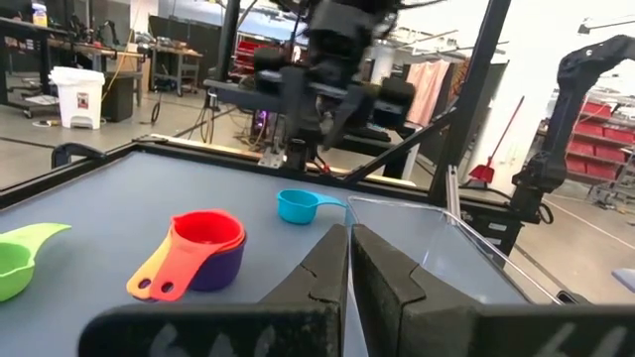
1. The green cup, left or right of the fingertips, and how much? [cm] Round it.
31 cm to the left.
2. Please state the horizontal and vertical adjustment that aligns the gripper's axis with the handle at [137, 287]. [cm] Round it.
17 cm to the left and 12 cm down.
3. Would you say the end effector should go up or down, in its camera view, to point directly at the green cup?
Down.
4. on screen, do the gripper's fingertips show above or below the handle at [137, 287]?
Above.
